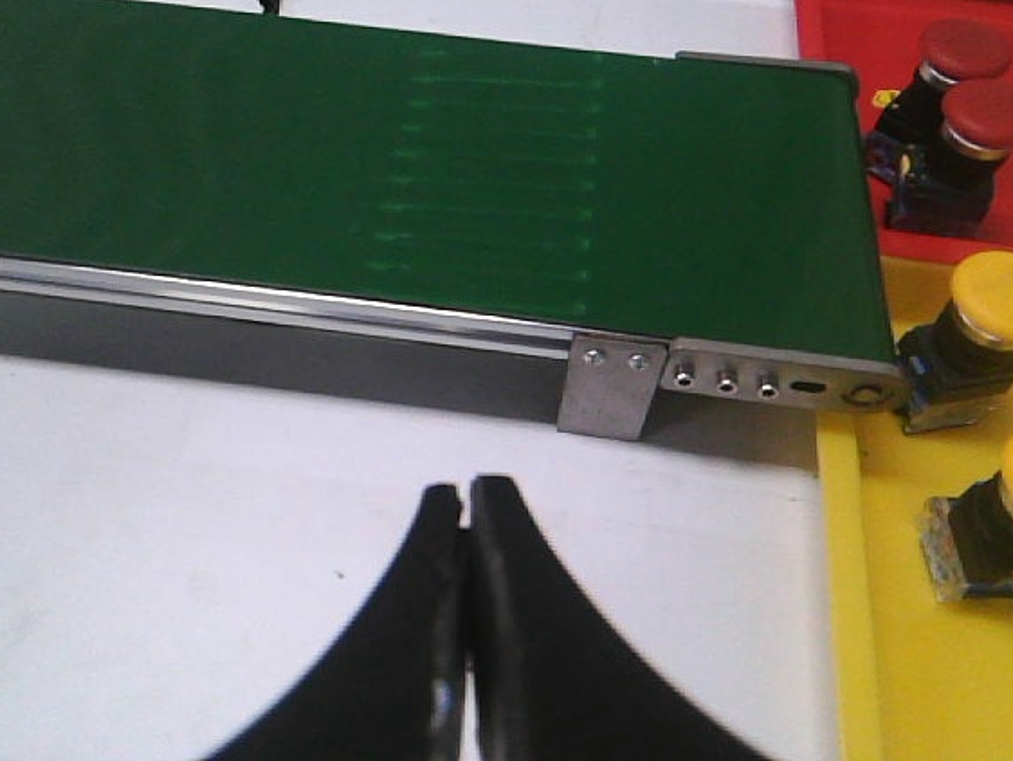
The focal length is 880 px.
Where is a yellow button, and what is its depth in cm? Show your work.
Pixel: (997, 284)
Endpoints: (999, 251), (999, 345)
Apparent size = 345 - 251 = 94 px
Real size ≈ 3.4 cm
Distance = focal length * real size / apparent size = 880 * 3.4 / 94 = 31.8 cm
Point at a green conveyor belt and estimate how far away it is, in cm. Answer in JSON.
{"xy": [660, 197], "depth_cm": 33.5}
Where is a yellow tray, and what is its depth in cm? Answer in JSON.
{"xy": [941, 680], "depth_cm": 30.2}
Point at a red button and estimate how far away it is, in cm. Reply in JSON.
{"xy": [961, 47], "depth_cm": 37.4}
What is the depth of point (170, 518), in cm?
33.3
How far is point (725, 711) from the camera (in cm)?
29.5
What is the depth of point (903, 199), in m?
0.389
